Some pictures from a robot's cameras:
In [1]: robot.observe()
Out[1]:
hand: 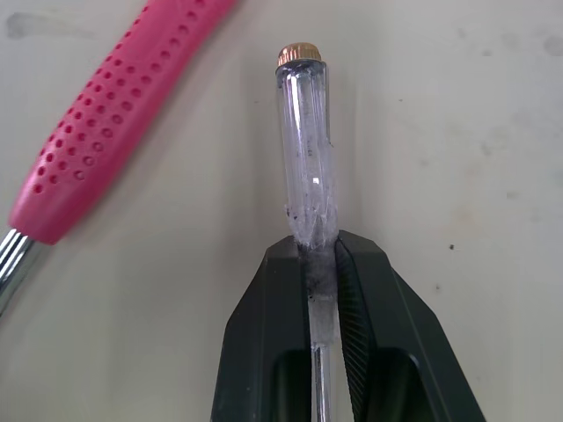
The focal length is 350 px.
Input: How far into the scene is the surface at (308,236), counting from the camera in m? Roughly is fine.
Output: 0.09 m
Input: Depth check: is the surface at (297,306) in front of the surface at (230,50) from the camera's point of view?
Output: Yep
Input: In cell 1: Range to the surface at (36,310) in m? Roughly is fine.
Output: 0.10 m
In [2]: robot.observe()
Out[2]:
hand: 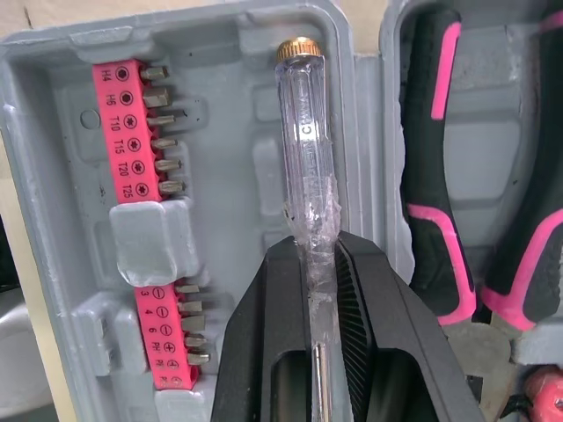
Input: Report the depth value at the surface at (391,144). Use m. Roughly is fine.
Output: 0.11 m
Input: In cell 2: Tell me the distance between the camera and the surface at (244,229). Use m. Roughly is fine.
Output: 0.13 m
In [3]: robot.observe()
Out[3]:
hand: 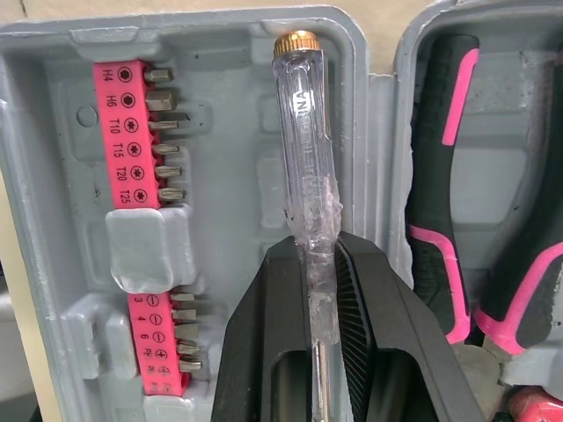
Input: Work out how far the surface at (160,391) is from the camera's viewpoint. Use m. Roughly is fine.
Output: 0.14 m
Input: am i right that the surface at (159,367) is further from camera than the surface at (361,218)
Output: Yep
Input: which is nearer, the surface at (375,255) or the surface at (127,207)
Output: The surface at (375,255)
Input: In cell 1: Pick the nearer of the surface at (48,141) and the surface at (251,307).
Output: The surface at (251,307)
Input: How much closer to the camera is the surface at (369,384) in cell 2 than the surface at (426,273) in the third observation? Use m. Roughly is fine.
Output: 0.06 m
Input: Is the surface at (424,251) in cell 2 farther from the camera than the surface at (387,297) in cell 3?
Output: Yep
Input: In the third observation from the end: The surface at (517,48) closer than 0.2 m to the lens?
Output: Yep
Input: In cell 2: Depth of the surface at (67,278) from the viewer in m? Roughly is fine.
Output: 0.13 m
